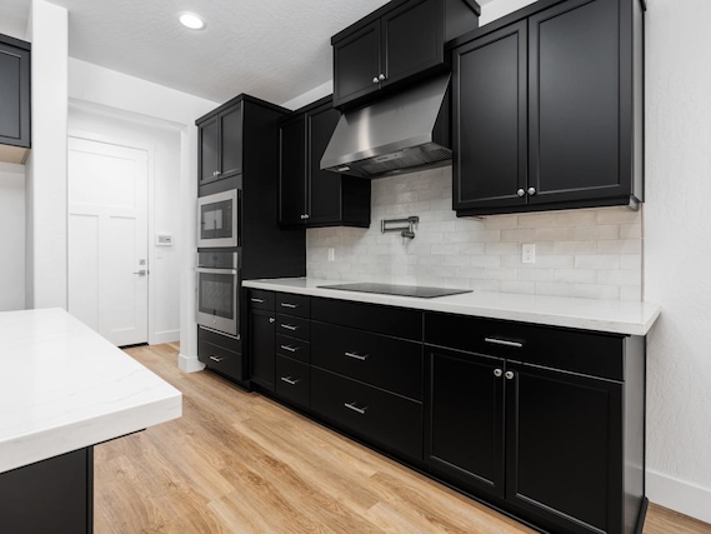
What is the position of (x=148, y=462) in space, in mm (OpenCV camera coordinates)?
(-1191, 1122, 2304)

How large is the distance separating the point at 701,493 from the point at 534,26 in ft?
7.57

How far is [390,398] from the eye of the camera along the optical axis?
86.8 inches

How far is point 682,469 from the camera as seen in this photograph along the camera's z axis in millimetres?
1811

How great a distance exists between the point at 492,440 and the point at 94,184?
197 inches

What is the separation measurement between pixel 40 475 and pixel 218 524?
4.00 feet

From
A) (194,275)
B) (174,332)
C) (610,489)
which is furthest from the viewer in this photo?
(174,332)

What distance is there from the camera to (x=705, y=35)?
1727mm

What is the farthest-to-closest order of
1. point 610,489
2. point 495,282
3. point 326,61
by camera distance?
point 326,61
point 495,282
point 610,489

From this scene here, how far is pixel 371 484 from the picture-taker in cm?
202

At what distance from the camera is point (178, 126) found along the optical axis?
401cm

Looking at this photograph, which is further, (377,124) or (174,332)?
(174,332)

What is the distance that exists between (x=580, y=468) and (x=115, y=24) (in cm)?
376

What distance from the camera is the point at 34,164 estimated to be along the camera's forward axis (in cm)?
247

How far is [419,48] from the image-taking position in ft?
7.50

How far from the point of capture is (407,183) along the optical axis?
2939mm

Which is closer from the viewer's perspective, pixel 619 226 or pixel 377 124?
pixel 619 226

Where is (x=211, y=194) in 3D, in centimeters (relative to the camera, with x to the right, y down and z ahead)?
(-137, -69, 380)

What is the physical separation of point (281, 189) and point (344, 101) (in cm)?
113

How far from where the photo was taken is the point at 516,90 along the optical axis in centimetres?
197

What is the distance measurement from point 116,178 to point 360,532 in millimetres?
4832

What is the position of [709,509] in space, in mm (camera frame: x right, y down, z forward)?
(1595, 1092, 1732)

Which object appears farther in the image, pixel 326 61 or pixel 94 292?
pixel 94 292
